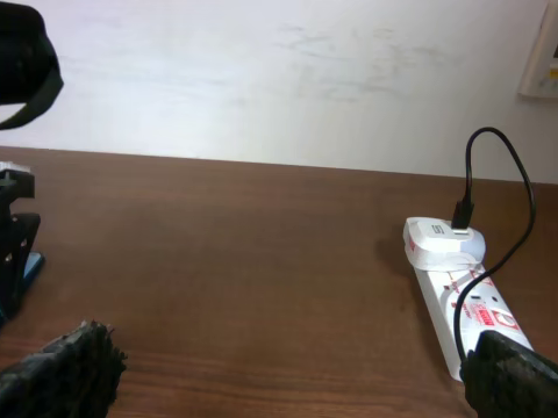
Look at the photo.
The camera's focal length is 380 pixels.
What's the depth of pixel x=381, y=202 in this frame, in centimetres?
52.6 centimetres
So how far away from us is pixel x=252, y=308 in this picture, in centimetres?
33.9 centimetres
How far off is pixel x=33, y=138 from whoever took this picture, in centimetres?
63.5 centimetres
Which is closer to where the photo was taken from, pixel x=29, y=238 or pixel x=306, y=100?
pixel x=29, y=238
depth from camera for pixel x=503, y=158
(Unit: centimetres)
59.6 centimetres
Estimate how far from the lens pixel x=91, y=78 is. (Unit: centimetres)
57.8 centimetres
